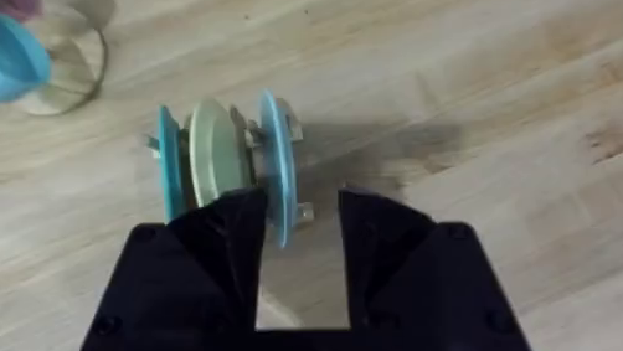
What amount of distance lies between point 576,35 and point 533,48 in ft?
0.14

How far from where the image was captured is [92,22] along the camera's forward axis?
396 mm

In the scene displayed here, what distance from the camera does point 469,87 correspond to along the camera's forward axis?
405 millimetres

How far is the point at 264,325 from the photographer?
15.15 inches

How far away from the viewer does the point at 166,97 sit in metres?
0.40

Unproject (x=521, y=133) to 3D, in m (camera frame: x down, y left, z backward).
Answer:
(-0.037, -0.184, -0.402)

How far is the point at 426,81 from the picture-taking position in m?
0.40

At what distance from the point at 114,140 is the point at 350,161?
20.7cm

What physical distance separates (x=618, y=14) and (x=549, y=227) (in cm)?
20.6

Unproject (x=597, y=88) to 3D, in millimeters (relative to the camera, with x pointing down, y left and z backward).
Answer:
(-77, -253, -408)

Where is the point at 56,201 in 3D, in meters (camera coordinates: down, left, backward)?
(0.023, 0.220, -0.386)

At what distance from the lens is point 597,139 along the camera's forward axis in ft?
1.33

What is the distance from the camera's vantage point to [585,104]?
40.6 cm

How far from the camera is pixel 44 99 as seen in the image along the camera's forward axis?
1.259 ft

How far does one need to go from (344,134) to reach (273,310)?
0.16 metres

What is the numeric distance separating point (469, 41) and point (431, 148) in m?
0.10

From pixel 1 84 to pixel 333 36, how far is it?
0.26 m

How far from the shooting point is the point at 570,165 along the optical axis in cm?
40.1
